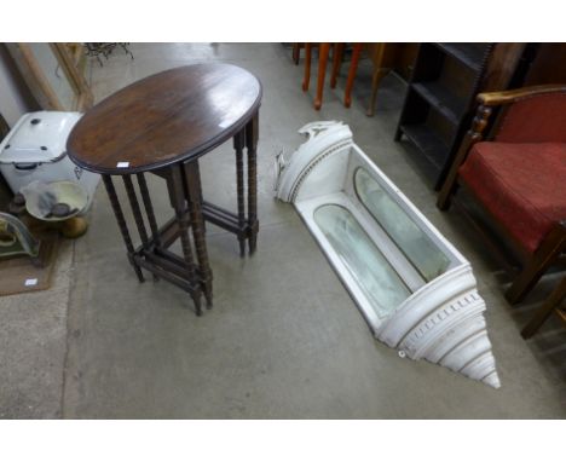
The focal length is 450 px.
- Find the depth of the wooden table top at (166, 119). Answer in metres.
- 1.442 m.
